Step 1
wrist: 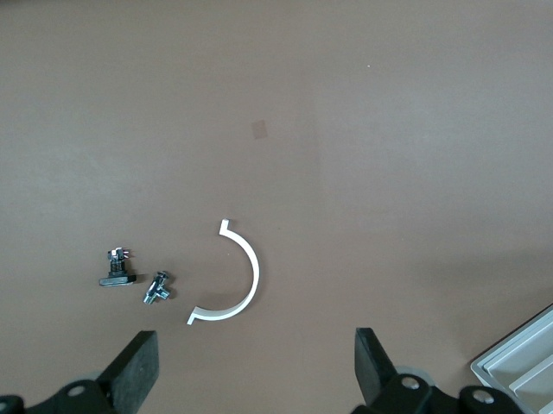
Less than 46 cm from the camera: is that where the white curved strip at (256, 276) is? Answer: No
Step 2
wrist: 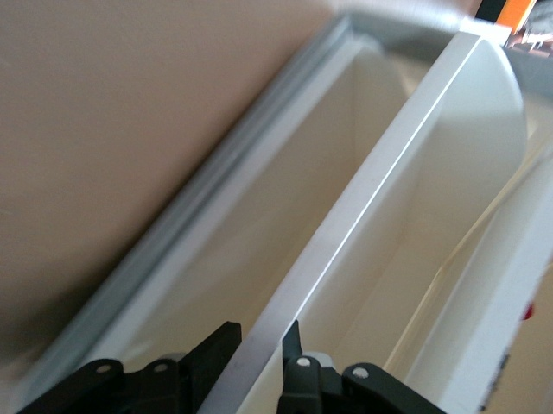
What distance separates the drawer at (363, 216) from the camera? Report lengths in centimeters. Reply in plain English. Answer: 14.6 cm, roughly.
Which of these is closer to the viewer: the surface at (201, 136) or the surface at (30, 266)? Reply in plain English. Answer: Should be the surface at (30, 266).
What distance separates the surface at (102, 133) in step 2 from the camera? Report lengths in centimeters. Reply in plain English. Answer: Maybe 12.5 cm.
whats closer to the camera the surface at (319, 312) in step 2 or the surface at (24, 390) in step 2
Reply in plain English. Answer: I'd say the surface at (24, 390) in step 2.
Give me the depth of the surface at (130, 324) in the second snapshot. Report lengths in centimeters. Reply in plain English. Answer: Looks like 15.8 cm.
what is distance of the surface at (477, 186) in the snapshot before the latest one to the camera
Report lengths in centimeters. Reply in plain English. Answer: 57.6 cm or so.
